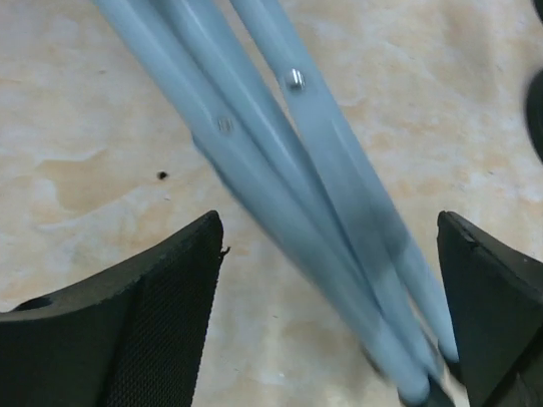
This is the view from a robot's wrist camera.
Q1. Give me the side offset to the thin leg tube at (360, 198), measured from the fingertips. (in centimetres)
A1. Right by 1.0 cm

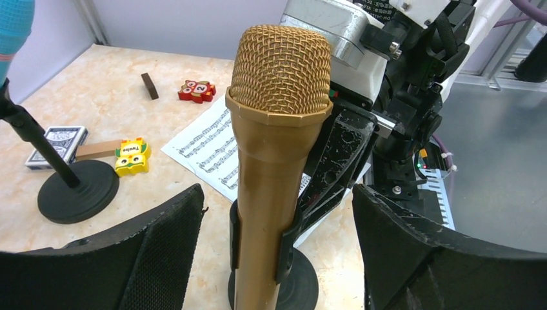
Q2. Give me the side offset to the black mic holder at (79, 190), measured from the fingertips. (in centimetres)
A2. Left by 30.4 cm

